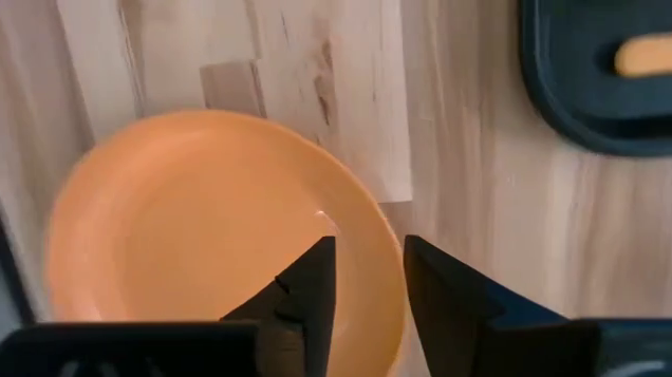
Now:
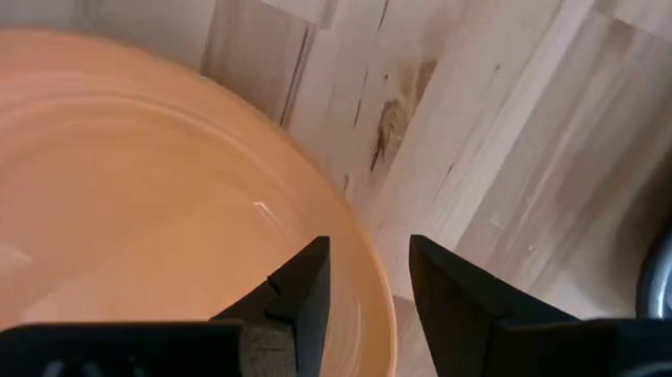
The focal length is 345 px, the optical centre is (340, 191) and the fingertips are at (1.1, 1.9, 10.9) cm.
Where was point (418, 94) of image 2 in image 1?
[329, 64]
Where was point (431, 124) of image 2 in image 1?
[346, 77]
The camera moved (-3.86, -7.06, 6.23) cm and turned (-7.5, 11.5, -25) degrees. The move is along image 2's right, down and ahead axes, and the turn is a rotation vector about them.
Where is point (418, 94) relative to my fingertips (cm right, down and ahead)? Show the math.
Match in image 1: (329, 64)
Lens distortion: small
Corrected for the turn = (329, 64) rotated by (7.5, -11.5, 25) degrees = (327, 2)
Disparity in y = 2 - 94 = -92 px
Pixels from centre = 2 - 191 = -189 px
Depth = (focal length · move down - pixels from centre · move ahead) / disparity = (345 · (-7.06) - (-189) · 6.23) / (-92) = (-2435.7 - (-1177.47)) / (-92) = -1258.23 / (-92) = 13.7 cm
Right of the camera = (x - centre x) · depth / focal length = (418 - 340) · 13.7 / 345 = 3.1 cm
Down from the camera = (y - centre y) · depth / focal length = (94 - 191) · 13.7 / 345 = -3.9 cm
From the fingertips = (right, down, depth) - fingertips = (3.1, -3.9, 13.7) - (1.1, 1.9, 10.9) = (2.0, -5.8, 2.8) cm
Between the fingers? no
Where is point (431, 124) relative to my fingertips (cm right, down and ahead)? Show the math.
Match in image 1: (346, 77)
Lens distortion: small
Corrected for the turn = (346, 77) rotated by (7.5, -11.5, 25) degrees = (338, 24)
Disparity in y = 24 - 124 = -100 px
Pixels from centre = 24 - 191 = -167 px
Depth = (focal length · move down - pixels from centre · move ahead) / disparity = (345 · (-7.06) - (-167) · 6.23) / (-100) = (-2435.7 - (-1040.41)) / (-100) = -1395.29 / (-100) = 14.0 cm
Right of the camera = (x - centre x) · depth / focal length = (431 - 340) · 14.0 / 345 = 3.7 cm
Down from the camera = (y - centre y) · depth / focal length = (124 - 191) · 14.0 / 345 = -2.7 cm
From the fingertips = (right, down, depth) - fingertips = (3.7, -2.7, 14.0) - (1.1, 1.9, 10.9) = (2.6, -4.6, 3.1) cm
Between the fingers? no
